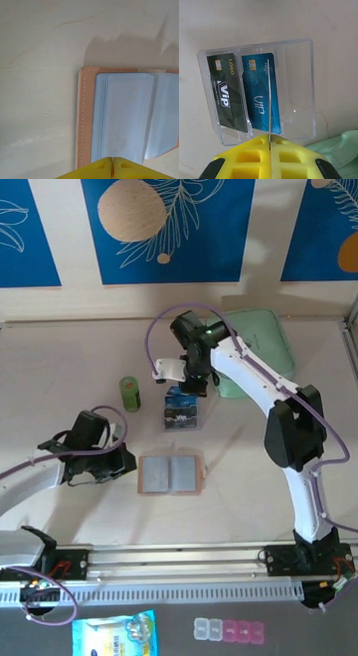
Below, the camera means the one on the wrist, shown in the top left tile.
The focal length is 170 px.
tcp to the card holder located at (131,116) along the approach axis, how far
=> 61 millimeters
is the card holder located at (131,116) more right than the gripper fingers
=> yes
